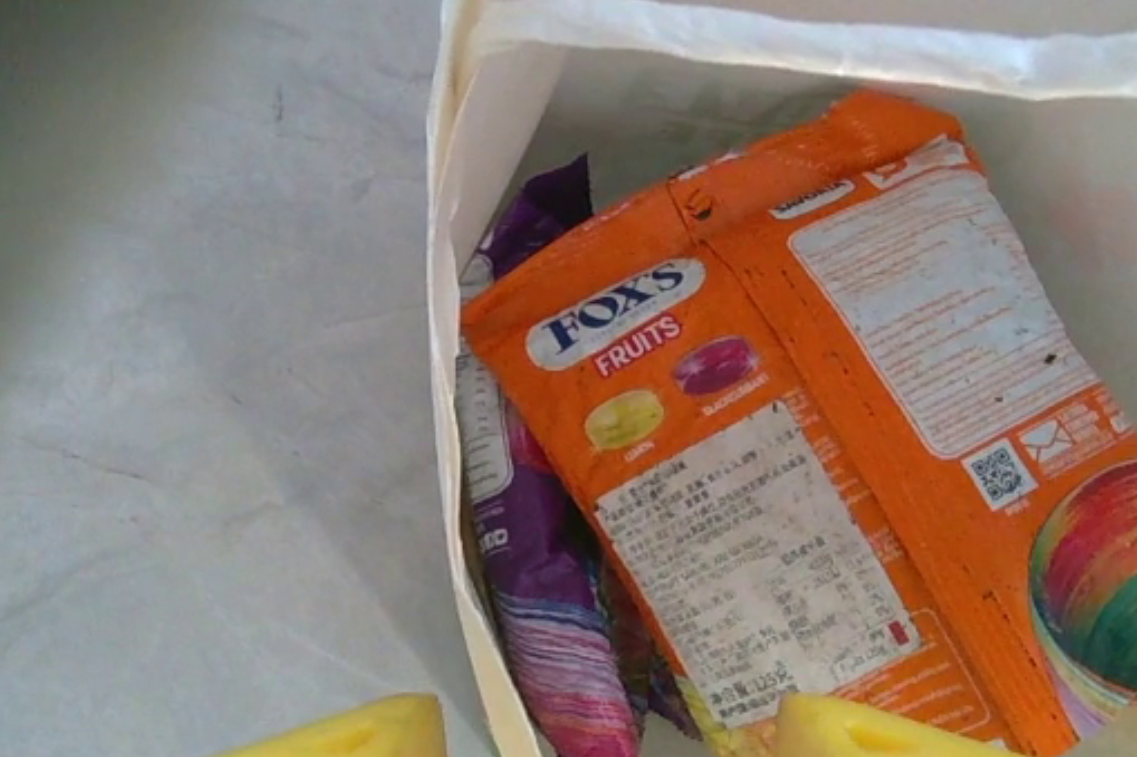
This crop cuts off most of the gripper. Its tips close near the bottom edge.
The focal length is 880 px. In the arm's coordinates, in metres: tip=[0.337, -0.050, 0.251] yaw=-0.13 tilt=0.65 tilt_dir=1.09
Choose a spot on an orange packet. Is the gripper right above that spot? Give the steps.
Orange packet: pixel (798, 374)
Going straight down, the gripper lands at: (447, 602)
Error right in the image ≈ 0.063 m
Error up in the image ≈ 0.057 m
Image right, in the arm's axes = (cos(yaw), sin(yaw)) = (cos(-0.13), sin(-0.13)) = (0.992, -0.130)
Image up, in the arm's axes = (-sin(yaw), cos(yaw)) = (0.130, 0.992)
Move = error right · image right + error up · image up = 0.063 · (0.992, -0.130) + 0.057 · (0.130, 0.992) = (0.070, 0.048) m
New position = tip + move = (0.337, -0.050) + (0.070, 0.048) = (0.407, -0.002) m
Length of the move = √(0.070² + 0.048²) = 0.085 m
Lined up (within 0.02 m)? 0.085 ≥ 0.02, so no
